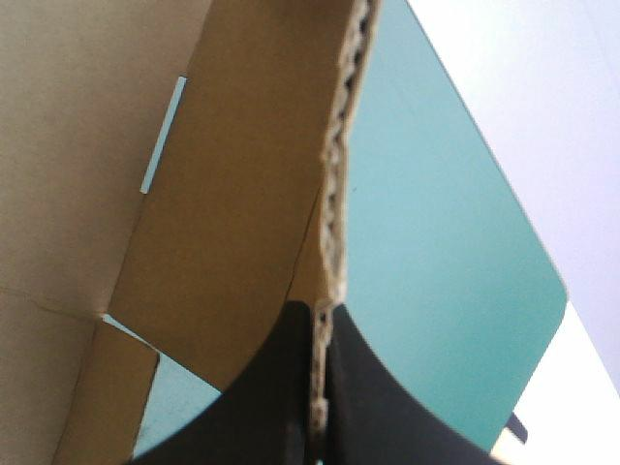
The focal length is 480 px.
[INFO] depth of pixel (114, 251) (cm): 26.7
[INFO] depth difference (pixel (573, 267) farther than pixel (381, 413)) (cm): 49.5
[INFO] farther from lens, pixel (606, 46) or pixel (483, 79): pixel (606, 46)
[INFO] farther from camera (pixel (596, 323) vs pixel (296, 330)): pixel (596, 323)
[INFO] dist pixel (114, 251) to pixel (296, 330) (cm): 19.7
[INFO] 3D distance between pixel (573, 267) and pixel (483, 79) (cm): 26.7
